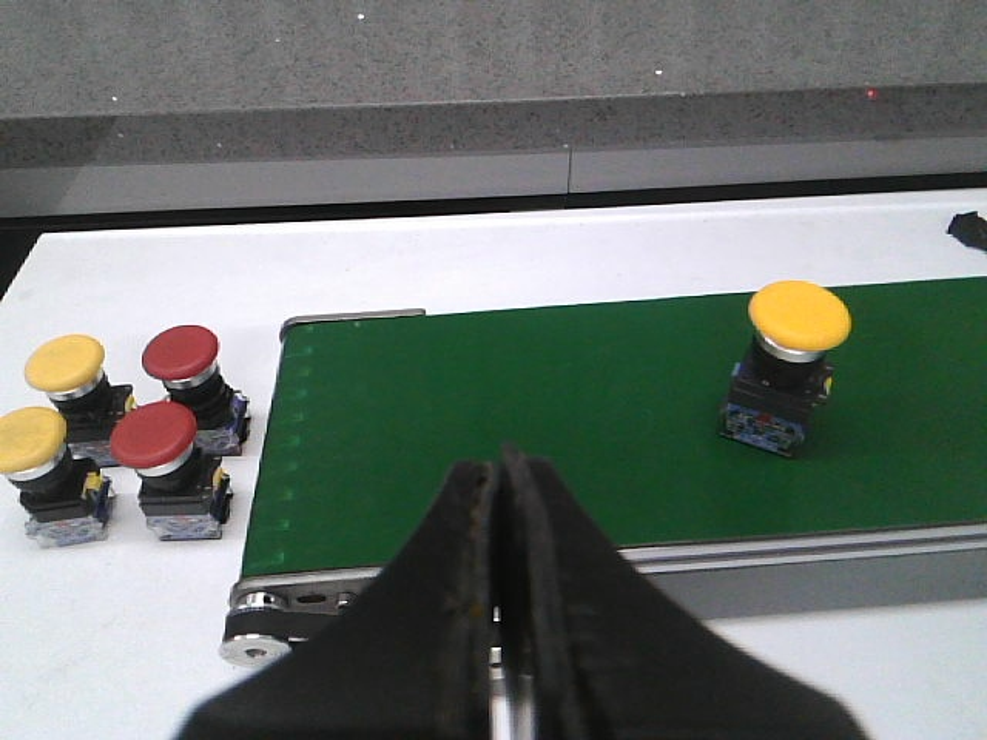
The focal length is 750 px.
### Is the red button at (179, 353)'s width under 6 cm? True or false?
True

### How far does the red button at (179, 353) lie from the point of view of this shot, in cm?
39.1 cm

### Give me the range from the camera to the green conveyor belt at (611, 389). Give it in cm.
37.6 cm

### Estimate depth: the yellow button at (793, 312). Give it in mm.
306 mm

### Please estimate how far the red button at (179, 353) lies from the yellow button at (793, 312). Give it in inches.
11.6 in

